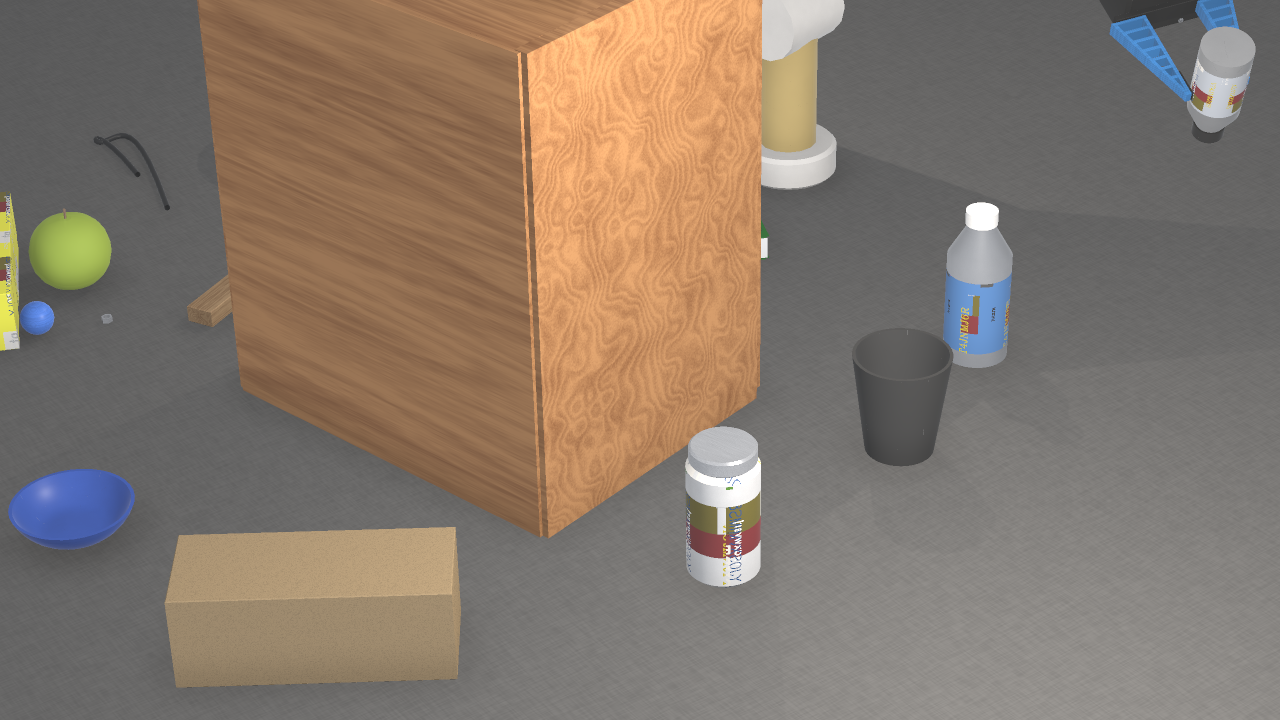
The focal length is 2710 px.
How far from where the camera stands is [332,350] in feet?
7.877

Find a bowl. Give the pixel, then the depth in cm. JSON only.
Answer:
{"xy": [72, 508], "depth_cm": 235.6}

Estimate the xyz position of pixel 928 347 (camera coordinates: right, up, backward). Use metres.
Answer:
(0.256, 0.011, -2.402)

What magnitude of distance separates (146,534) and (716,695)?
536 millimetres

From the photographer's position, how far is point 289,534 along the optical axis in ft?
7.143

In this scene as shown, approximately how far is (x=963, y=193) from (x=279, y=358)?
2.545 feet

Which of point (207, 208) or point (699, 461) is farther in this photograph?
point (207, 208)

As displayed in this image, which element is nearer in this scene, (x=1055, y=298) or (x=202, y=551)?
(x=202, y=551)

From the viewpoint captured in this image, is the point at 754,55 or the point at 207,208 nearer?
the point at 754,55

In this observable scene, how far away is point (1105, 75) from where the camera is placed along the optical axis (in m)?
3.054

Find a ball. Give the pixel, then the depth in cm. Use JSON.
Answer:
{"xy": [37, 317], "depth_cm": 259.4}

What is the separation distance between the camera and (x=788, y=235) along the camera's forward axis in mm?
2754

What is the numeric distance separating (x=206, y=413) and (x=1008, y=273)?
0.748m

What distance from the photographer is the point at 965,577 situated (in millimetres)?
2254

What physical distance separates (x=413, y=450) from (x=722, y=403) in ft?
0.936

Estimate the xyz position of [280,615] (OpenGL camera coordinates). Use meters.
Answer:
(-0.280, -0.199, -2.113)

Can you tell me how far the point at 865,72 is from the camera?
3.072 metres

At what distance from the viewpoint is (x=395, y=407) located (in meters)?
2.374

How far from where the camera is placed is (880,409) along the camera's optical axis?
2361mm
